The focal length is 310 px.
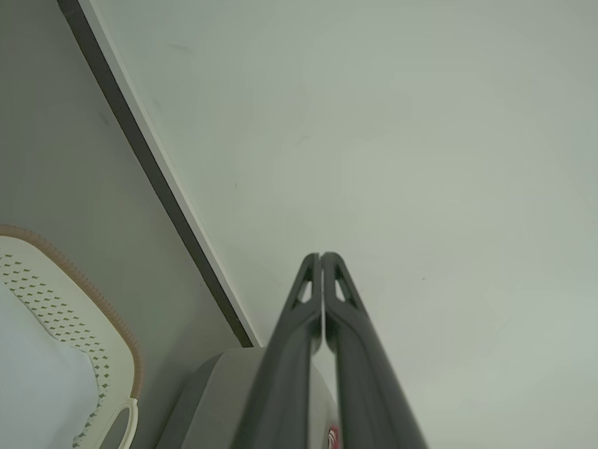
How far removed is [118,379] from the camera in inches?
17.09

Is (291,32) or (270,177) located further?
(270,177)

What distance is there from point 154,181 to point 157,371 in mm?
427

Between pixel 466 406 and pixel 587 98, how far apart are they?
1.035 metres

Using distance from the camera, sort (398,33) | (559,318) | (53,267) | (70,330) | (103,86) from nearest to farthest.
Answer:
(53,267), (70,330), (398,33), (103,86), (559,318)

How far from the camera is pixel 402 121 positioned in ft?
1.907

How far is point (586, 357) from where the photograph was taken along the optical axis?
0.823 metres

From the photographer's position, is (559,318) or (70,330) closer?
(70,330)

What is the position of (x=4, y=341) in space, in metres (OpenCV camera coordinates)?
(-0.360, 0.143, 0.367)

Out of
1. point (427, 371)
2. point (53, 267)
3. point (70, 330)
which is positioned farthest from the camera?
point (427, 371)

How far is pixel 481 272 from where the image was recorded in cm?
73.1

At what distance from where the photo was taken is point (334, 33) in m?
0.526

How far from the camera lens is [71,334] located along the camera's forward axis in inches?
16.86

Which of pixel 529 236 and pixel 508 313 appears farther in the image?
pixel 508 313

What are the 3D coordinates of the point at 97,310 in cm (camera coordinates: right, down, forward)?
(-26.3, 11.2, 40.2)

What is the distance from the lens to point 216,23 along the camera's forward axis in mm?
546

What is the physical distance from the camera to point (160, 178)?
28.38 inches

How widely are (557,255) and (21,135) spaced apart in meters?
1.073

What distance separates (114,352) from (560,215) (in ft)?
2.893

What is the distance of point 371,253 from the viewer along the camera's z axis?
75.0 centimetres

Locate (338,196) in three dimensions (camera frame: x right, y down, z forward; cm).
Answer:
(8.9, -6.4, 68.3)

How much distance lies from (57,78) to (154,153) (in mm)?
200

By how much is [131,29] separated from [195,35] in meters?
0.123
